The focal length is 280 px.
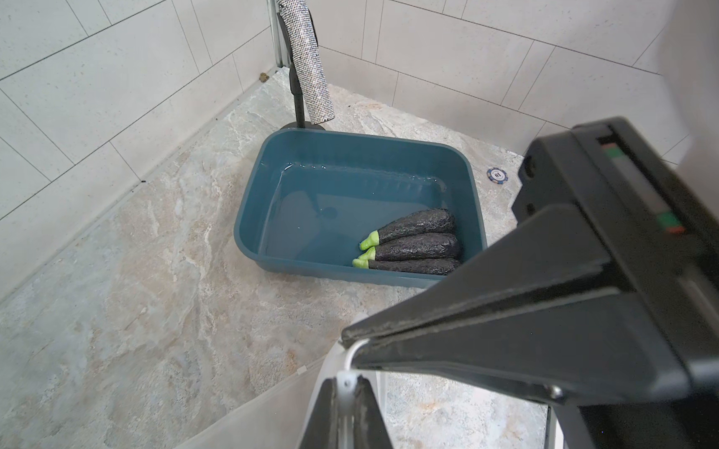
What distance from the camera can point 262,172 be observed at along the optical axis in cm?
44.3

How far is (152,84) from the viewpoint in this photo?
46.3 cm

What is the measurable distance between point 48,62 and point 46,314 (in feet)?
0.994

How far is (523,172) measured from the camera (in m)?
0.101

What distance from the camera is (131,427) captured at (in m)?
0.301

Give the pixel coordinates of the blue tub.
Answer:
(246, 209)

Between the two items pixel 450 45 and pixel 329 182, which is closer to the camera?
pixel 329 182

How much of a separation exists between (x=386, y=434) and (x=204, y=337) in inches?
14.53

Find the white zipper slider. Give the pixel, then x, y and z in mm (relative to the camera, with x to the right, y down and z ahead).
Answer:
[346, 376], at (-4, 46, 90)

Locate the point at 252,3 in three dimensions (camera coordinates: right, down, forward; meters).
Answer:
(-0.224, -0.430, 0.582)

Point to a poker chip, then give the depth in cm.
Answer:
(497,175), 57.0 cm

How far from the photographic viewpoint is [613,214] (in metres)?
0.077

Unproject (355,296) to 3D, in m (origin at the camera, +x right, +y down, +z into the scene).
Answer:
(-0.007, 0.098, 0.409)

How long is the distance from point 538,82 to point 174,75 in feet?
2.205

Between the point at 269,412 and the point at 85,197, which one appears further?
the point at 85,197

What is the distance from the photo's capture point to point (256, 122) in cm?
58.4

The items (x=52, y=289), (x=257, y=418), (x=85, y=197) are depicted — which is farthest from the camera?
(x=85, y=197)

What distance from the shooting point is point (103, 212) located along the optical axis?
17.16 inches

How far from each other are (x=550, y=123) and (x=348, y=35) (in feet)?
1.539

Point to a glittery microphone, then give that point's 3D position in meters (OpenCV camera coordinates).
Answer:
(308,62), at (-0.073, -0.210, 0.389)

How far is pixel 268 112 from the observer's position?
0.605 m
